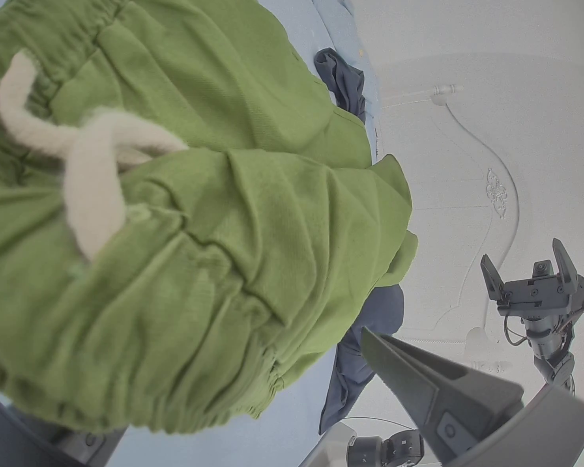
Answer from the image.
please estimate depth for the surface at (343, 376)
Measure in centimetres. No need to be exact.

Around 29 cm.

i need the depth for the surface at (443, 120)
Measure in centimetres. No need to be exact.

Around 87 cm.

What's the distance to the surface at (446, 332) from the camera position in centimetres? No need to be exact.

Around 64 cm.

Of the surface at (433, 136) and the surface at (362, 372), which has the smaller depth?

The surface at (362, 372).

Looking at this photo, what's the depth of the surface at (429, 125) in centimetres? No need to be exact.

Around 90 cm.

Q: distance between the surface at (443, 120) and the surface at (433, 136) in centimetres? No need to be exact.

Around 13 cm.

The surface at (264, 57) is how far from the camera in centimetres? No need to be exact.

Around 14 cm.

